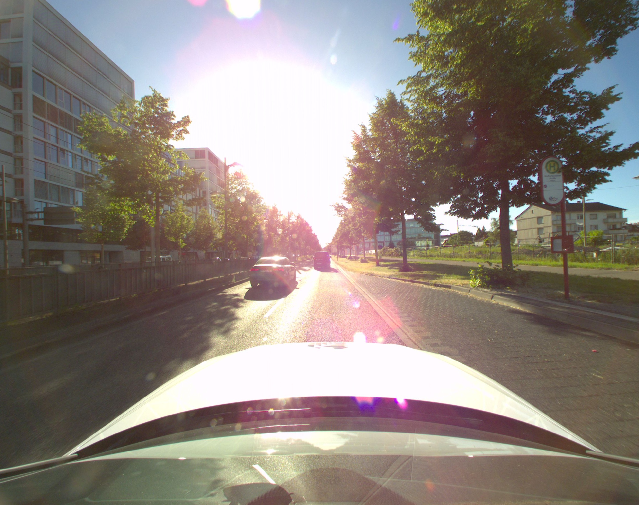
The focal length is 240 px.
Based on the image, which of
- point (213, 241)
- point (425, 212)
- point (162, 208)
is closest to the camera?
point (162, 208)

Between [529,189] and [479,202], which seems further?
[479,202]

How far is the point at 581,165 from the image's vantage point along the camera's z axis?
5807mm

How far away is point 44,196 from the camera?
3435 cm

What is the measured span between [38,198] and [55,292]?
45812 millimetres

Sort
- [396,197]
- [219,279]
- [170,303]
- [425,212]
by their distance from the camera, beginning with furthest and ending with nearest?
[396,197] → [425,212] → [219,279] → [170,303]

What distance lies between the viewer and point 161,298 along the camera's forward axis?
288 inches

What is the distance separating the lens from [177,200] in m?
8.40

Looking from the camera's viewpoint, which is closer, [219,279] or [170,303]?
[170,303]

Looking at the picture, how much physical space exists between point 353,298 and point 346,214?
20.9 metres

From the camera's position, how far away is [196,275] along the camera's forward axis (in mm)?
9671

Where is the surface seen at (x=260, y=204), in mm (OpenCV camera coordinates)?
(-5054, -3698, 19199)

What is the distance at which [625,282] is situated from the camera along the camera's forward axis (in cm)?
827

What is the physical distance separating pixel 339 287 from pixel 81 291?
329 inches

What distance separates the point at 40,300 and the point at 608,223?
309 feet

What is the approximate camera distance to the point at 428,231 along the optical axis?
18.3m

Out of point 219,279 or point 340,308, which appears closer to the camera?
point 340,308

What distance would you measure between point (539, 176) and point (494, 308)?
11.0 ft

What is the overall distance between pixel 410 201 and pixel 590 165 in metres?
10.5

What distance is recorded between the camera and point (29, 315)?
4203mm

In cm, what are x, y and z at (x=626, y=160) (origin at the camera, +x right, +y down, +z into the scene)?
(705, -208, 557)

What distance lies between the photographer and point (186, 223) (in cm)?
2795

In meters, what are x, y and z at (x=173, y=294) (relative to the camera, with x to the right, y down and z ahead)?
(-5.01, 1.40, 7.95)
